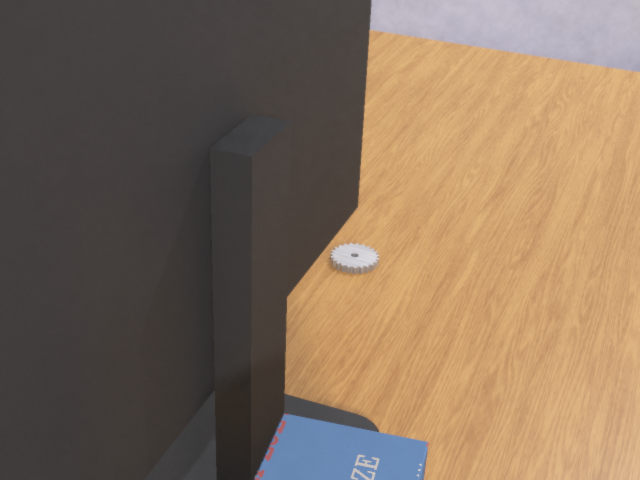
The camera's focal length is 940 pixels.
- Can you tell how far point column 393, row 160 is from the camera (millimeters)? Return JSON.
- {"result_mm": 1180}
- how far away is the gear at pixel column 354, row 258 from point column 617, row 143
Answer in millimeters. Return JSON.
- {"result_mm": 494}
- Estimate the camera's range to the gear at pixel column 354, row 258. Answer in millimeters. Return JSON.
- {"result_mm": 952}
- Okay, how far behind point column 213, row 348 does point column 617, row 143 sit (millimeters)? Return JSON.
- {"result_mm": 676}
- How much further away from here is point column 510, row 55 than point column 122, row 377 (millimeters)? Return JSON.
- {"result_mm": 1087}
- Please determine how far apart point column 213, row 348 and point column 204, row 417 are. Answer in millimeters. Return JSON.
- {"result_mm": 166}
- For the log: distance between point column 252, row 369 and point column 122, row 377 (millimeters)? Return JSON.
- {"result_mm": 116}
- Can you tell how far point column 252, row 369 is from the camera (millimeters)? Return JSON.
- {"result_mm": 575}
